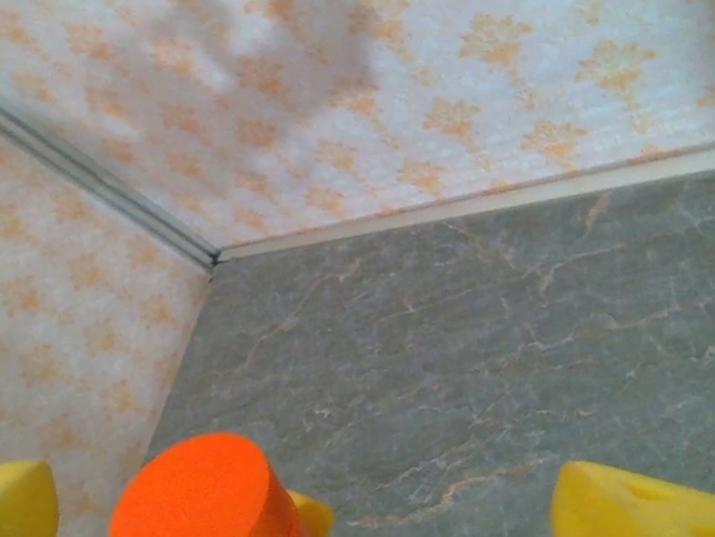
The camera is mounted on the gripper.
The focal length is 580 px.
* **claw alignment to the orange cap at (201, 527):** Left: 2.9 centimetres, down: 6.0 centimetres
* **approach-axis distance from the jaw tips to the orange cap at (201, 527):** 4.3 centimetres
